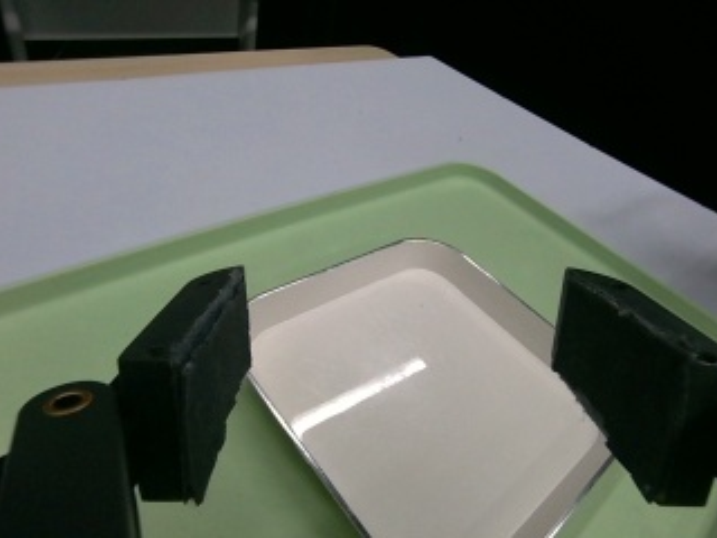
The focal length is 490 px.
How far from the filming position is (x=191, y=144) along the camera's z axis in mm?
364

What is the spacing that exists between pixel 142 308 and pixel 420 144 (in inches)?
11.73

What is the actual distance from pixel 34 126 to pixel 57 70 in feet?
0.481

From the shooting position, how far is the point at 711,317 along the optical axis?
1.030 ft

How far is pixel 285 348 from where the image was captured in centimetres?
23.7

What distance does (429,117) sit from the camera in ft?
1.635

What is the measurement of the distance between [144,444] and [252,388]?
0.150 metres

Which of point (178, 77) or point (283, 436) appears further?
point (178, 77)

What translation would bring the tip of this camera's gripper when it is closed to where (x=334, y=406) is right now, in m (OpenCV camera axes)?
(-0.021, 0.055, 0.106)

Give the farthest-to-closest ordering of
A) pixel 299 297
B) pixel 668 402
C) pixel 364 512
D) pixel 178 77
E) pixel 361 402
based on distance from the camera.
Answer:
pixel 178 77
pixel 299 297
pixel 361 402
pixel 364 512
pixel 668 402

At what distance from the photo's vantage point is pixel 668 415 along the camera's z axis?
7.0 centimetres

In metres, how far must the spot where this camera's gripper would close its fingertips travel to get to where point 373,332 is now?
0.146

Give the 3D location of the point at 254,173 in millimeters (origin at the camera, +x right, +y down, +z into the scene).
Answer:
(-76, -69, 354)

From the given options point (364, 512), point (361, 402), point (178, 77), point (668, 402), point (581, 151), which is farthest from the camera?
point (581, 151)

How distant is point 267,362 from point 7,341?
0.110 metres

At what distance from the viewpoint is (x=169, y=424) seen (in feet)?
0.224

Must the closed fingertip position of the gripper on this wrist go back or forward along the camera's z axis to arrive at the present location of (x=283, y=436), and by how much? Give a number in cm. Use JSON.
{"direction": "forward", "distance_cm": 9.0}

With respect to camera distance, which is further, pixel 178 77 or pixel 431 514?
pixel 178 77

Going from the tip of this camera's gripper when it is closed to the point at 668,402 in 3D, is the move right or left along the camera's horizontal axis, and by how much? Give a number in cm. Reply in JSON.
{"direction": "right", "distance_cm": 3.5}

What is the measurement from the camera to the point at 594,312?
3.51 inches

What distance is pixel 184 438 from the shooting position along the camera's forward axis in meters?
0.070

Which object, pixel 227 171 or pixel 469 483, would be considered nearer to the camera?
pixel 469 483

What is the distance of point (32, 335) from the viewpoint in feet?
0.696

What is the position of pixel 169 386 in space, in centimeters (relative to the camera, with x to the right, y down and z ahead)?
(-2.6, 1.6, 6.7)

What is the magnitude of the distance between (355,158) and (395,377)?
22.0 centimetres

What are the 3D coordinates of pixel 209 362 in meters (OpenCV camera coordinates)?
(-0.024, 0.015, 0.077)

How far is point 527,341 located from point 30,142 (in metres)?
0.341
